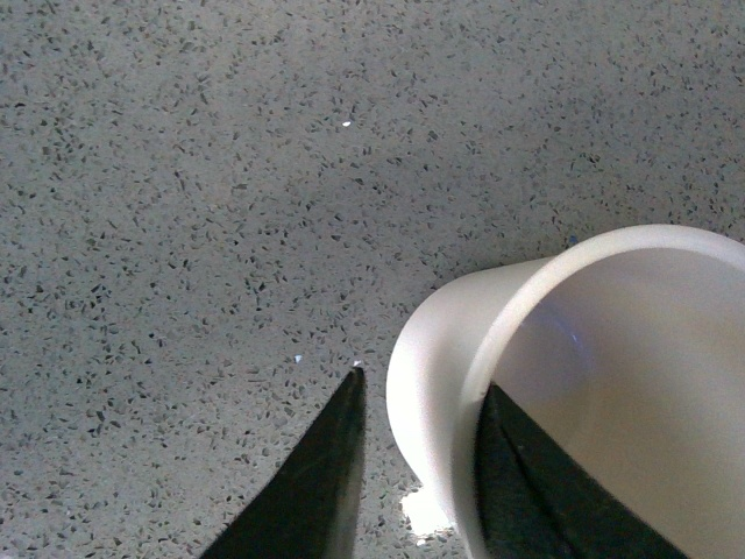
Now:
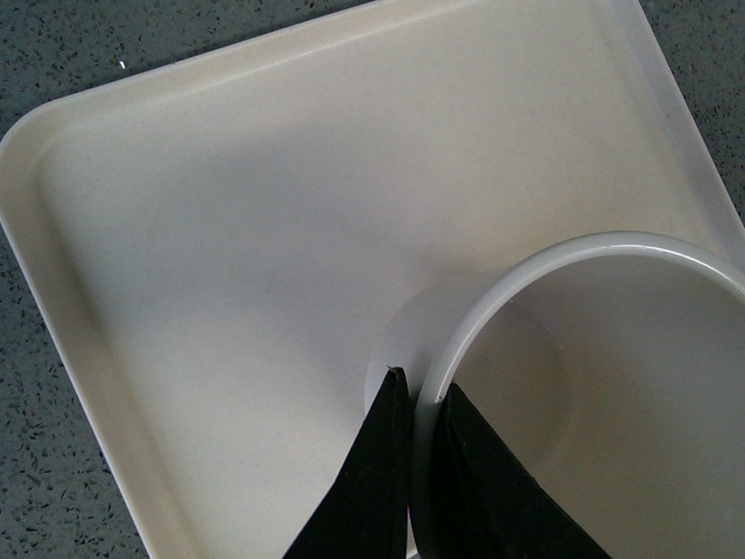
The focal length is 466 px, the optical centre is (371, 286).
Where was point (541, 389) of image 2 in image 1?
out of view
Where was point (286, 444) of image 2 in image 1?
out of view
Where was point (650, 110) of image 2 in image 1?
out of view
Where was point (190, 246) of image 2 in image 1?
out of view
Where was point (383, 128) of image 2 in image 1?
out of view
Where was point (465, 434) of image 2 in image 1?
on the gripper
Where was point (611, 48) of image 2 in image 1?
out of view
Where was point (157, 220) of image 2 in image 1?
out of view
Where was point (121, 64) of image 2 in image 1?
out of view
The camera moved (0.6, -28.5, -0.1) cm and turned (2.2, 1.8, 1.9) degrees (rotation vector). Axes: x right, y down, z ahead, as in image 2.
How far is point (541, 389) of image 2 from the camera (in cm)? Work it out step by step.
Same point in image 1: out of view, so can't triangulate
Estimated depth ≈ 17.5 cm
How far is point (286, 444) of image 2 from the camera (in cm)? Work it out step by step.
Same point in image 1: out of view, so can't triangulate
Estimated depth ≈ 18.9 cm
